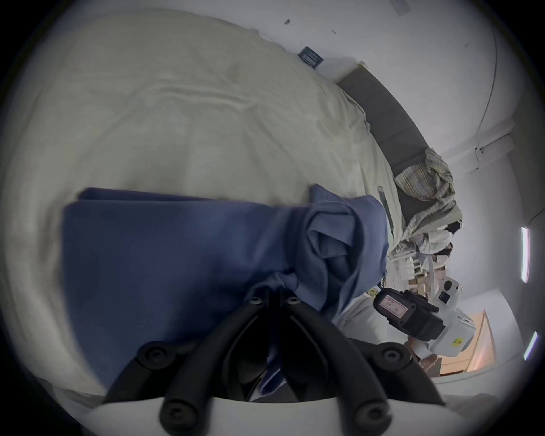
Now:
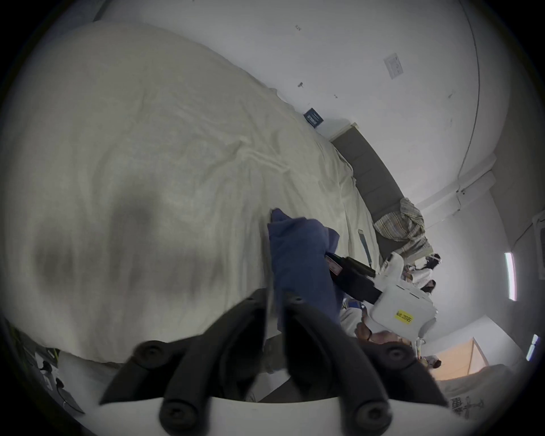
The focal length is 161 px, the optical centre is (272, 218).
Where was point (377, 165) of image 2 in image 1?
[394, 107]
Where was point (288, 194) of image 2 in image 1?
[250, 142]
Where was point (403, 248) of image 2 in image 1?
[429, 210]
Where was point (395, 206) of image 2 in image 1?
[420, 157]
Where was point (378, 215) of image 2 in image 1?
[399, 167]
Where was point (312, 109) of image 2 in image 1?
[307, 48]
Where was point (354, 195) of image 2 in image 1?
[369, 142]
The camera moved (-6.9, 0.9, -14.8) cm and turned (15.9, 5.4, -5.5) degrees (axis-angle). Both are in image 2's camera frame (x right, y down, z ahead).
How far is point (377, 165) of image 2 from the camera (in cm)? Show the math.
In image 1: (394, 107)
Lens distortion: too large to triangulate
Depth ≈ 94.7 cm
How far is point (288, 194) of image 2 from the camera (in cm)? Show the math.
In image 1: (250, 142)
Lens distortion: too large to triangulate
Depth ≈ 33.4 cm
